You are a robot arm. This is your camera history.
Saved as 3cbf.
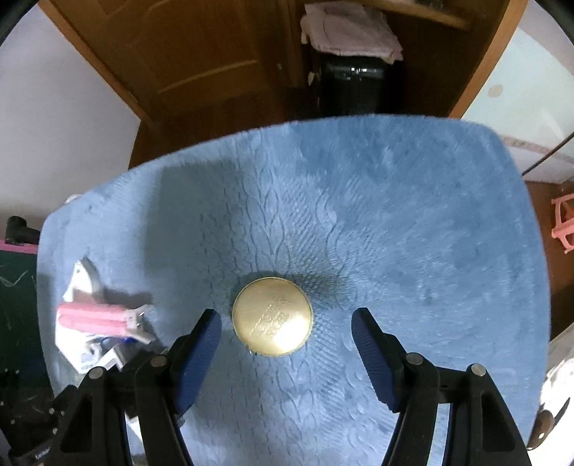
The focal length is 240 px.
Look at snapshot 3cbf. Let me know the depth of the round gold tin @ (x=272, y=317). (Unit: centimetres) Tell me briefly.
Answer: 14.1 centimeters.
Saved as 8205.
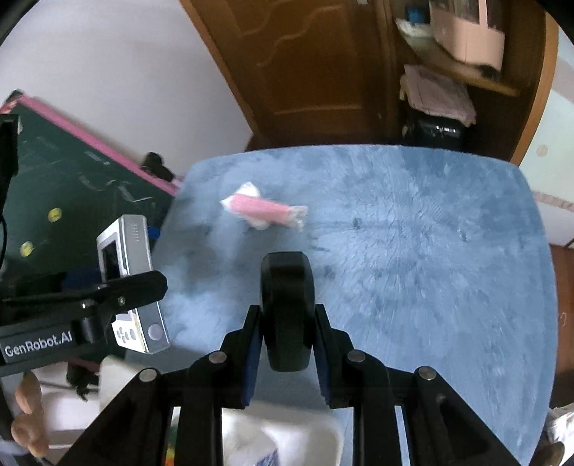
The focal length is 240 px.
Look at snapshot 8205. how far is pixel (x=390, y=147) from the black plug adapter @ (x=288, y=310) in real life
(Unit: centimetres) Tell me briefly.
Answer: I get 34.4 centimeters.
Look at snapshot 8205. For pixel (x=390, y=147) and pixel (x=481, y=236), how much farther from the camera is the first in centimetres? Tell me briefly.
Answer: Looks like 11.0 centimeters.
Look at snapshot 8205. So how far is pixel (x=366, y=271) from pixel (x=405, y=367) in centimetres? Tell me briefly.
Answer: About 12.0 centimeters.
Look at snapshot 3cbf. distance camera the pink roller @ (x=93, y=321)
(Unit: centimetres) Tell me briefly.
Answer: It's 13.6 centimeters away.
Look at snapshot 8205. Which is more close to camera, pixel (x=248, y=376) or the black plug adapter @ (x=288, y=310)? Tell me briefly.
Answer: Pixel (x=248, y=376).
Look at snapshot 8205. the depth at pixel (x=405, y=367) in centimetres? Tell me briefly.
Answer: I'd estimate 19.6 centimeters.
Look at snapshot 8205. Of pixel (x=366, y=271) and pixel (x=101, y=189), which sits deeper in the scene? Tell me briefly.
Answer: The farther one is pixel (x=101, y=189).
